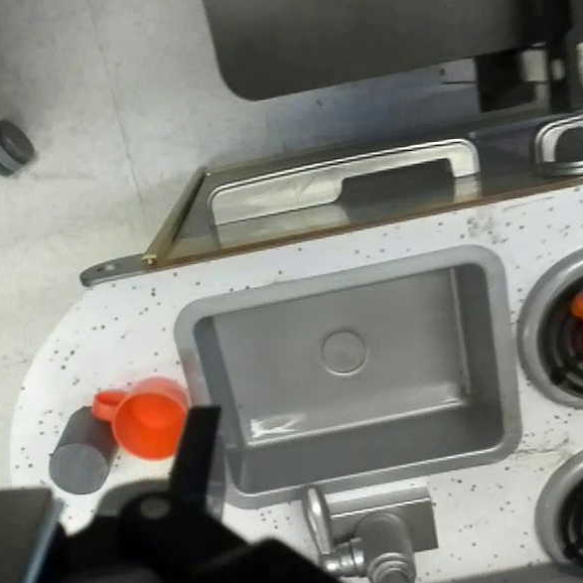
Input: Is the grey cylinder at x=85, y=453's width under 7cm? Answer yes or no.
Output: Yes
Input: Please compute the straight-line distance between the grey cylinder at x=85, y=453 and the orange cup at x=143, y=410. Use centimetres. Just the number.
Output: 5.1
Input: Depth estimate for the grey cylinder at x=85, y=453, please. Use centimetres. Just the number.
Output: 51.7
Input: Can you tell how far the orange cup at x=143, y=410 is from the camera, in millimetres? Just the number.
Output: 537
